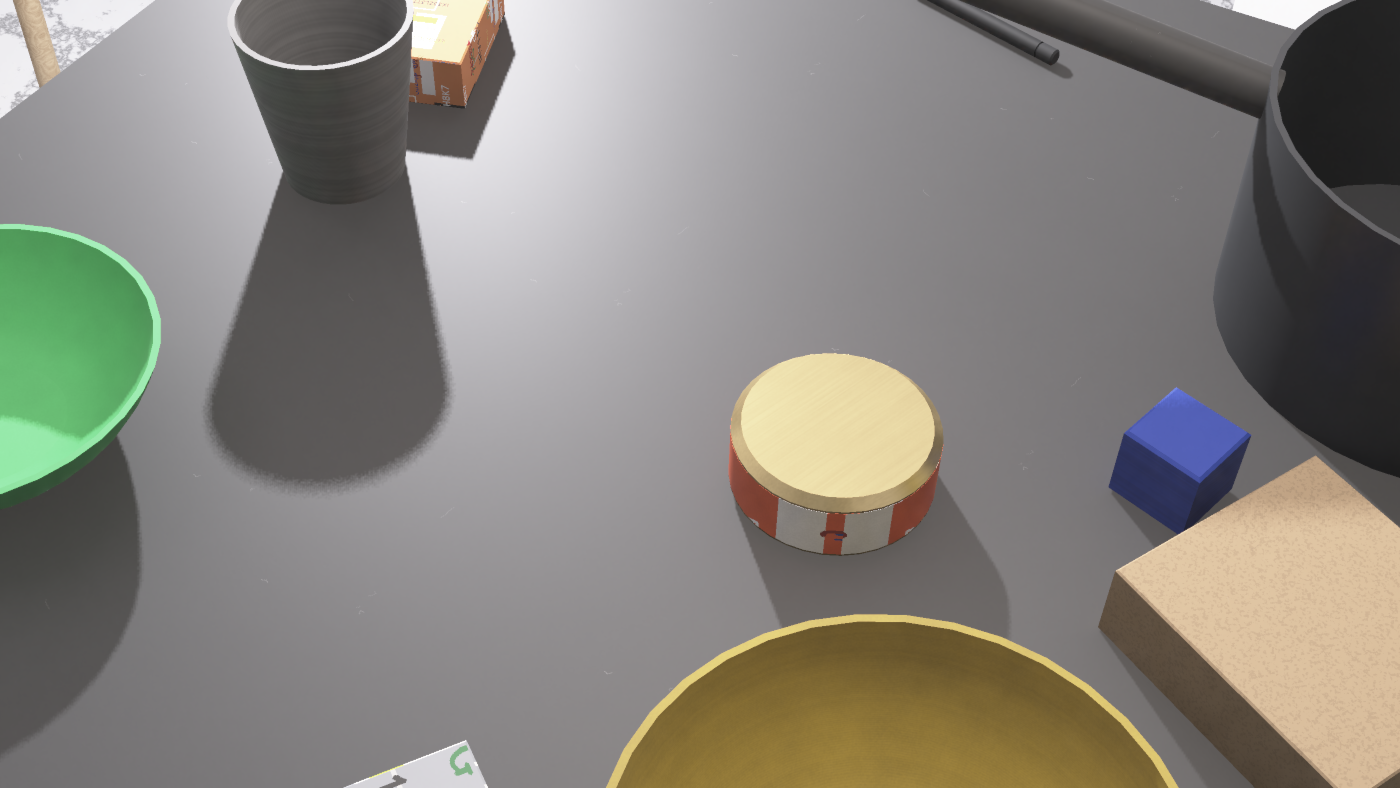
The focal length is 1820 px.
Input: What is the distance between the camera and the cube at column 1178, row 461? Tell me briefly.
Output: 711 mm.
Input: What is the distance between the camera and the can at column 834, row 454? Tell me briefly.
Output: 711 mm.
Input: What is the distance between the camera and pixel column 875, row 548? Tell me briefly.
Output: 717 mm.
